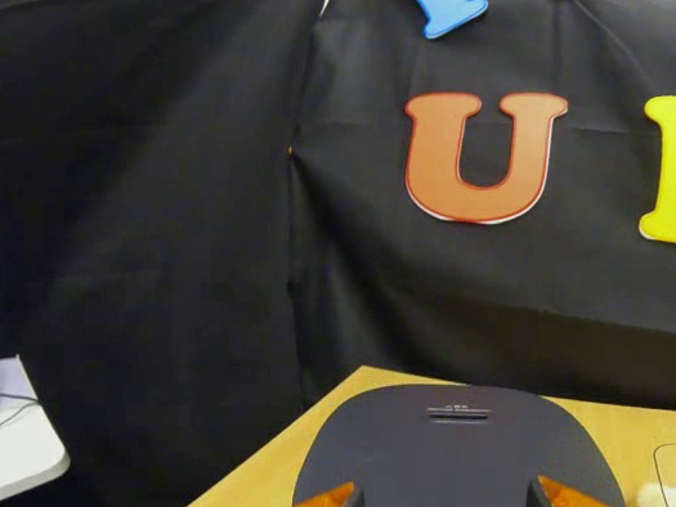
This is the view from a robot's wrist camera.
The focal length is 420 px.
Q1. How far from the camera would you say the rice cooker at (456,469) is?
A1. 200 mm

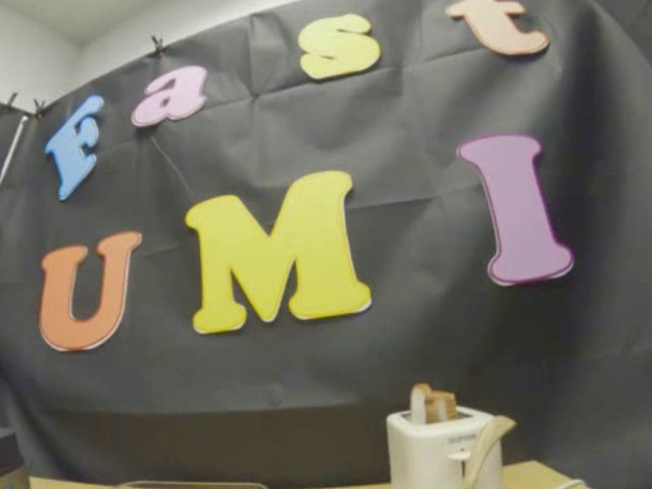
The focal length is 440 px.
Q2. How far from the camera would you say point (7,289) is?
A2. 1007 mm

